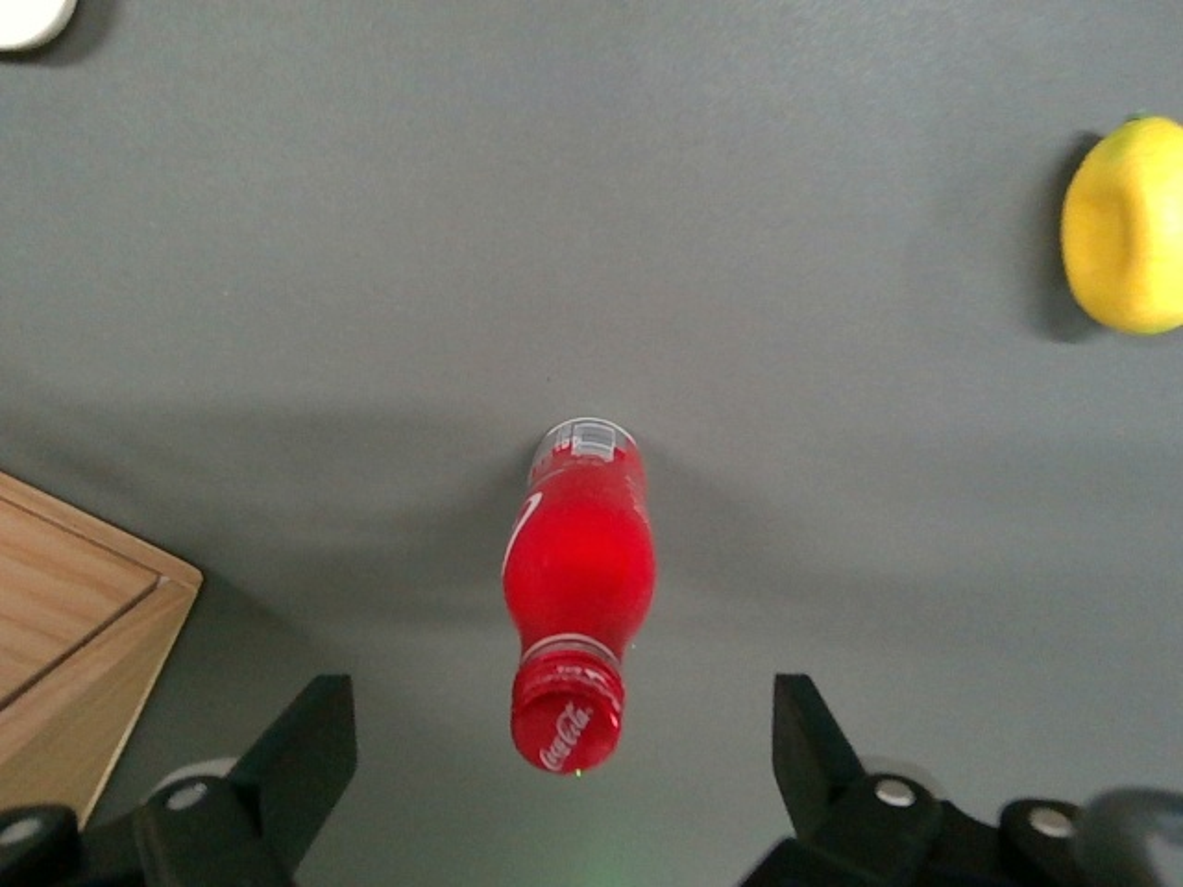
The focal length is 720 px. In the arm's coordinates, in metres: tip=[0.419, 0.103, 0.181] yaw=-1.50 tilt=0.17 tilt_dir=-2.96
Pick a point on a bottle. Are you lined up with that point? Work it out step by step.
Bottle: pixel (577, 573)
Spot straight below the gripper: (559, 635)
Gap right in the image ≈ 0.004 m
Gap up in the image ≈ 0.000 m
Image right, in the arm's axes = (cos(yaw), sin(yaw)) = (cos(-1.50), sin(-1.50)) = (0.071, -0.997)
Image up, in the arm's axes = (-sin(yaw), cos(yaw)) = (0.997, 0.071)
Move = gap right × image right + gap up × image up = 0.004 × (0.071, -0.997) + 0.000 × (0.997, 0.071) = (0.000, -0.004) m
New position = tip + move = (0.419, 0.103) + (0.000, -0.004) = (0.419, 0.099) m
Length of the move = √(0.000² + (-0.004)²) = 0.004 m
Lined up (within 0.02 m)? 0.004 < 0.02, so yes
